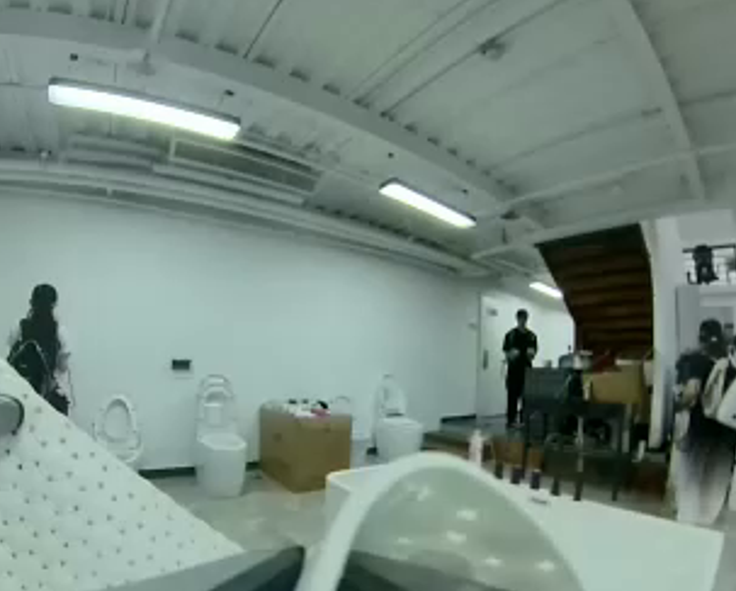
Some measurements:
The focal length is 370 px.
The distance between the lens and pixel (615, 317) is 497 centimeters.
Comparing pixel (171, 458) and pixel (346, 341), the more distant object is pixel (346, 341).
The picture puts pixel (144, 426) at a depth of 285 centimeters.
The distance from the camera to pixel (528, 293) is 720 centimeters.
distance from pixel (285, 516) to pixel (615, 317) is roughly 517 centimeters
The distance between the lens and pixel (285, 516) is 233 centimeters.
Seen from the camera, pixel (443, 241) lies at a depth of 533 centimeters.
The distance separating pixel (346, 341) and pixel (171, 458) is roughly 241 centimeters.
